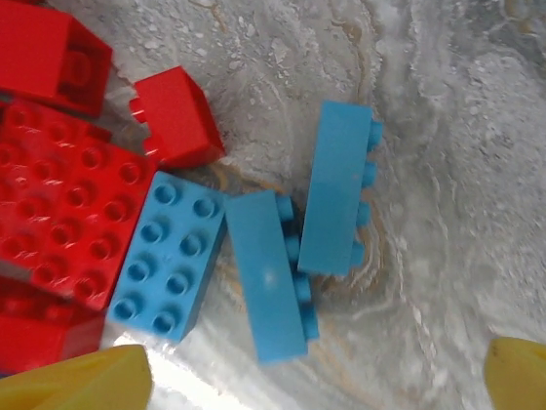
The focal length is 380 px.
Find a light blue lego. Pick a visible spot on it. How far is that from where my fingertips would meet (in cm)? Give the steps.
Where the fingertips would meet: pixel (317, 358), depth ≈ 9.3 cm
Light blue lego: pixel (174, 248), depth ≈ 15.2 cm
Forward = object depth - fingertip depth = 15.2 - 9.3 = 5.9 cm
Right of the fingertips ≈ -5.7 cm
Down from the fingertips ≈ -2.2 cm
Distance = √(forward² + right² + down²) = √(5.9² + (-5.7)² + (-2.2)²) = 8.5 cm
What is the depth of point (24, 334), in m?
0.140
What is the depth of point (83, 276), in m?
0.150
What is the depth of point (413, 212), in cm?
17.4
